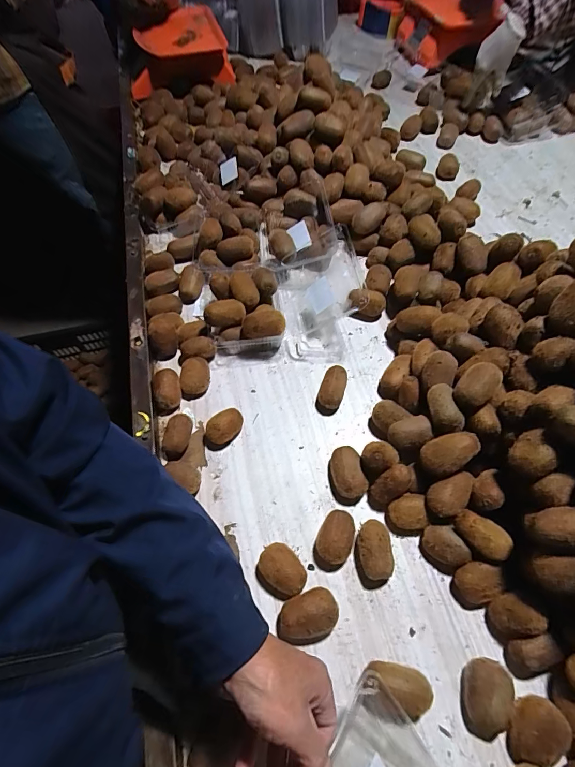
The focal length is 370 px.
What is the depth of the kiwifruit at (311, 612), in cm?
42.6
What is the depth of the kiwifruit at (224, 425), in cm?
53.8
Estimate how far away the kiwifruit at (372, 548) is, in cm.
46.4
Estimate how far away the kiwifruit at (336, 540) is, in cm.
47.3
